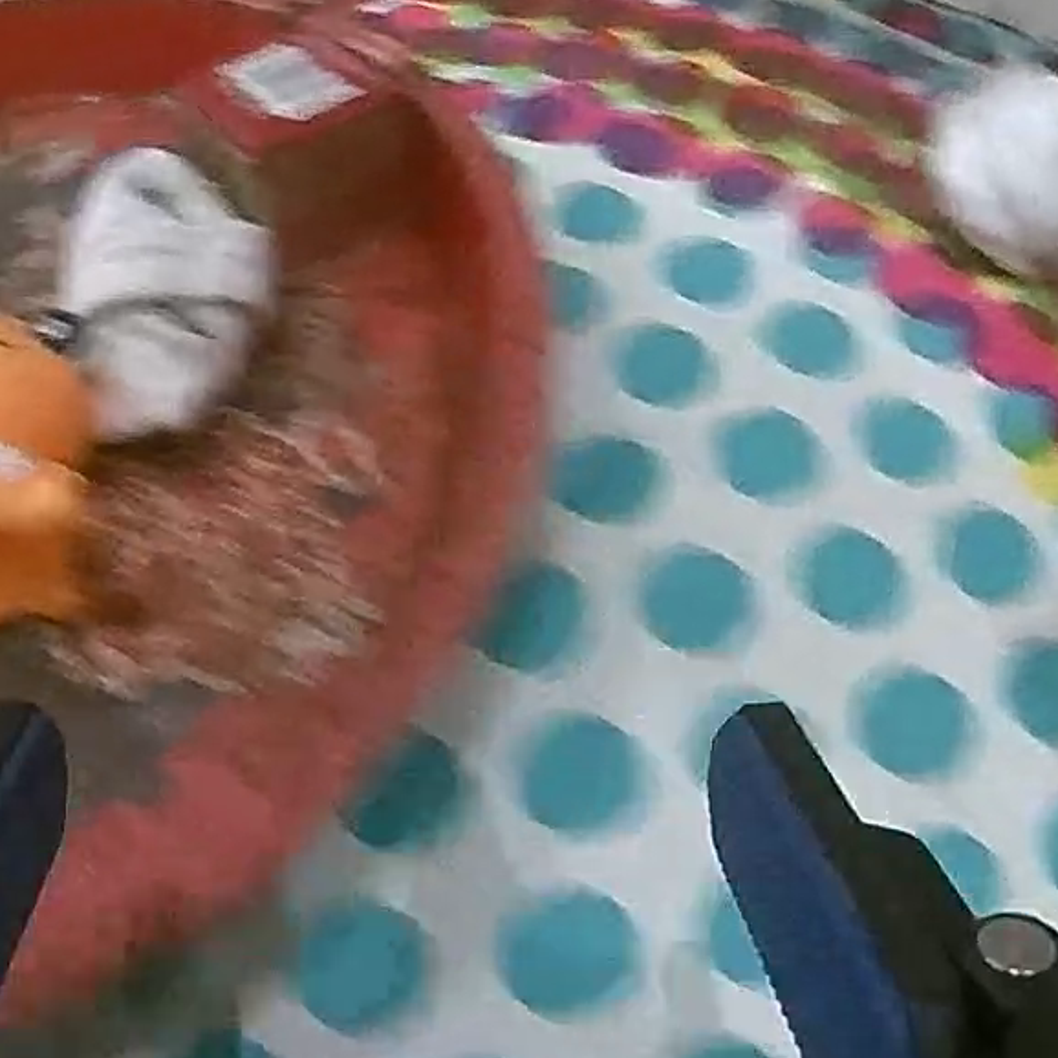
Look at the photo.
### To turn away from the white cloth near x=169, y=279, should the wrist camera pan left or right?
right

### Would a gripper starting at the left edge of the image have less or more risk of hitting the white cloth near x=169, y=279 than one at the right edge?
more

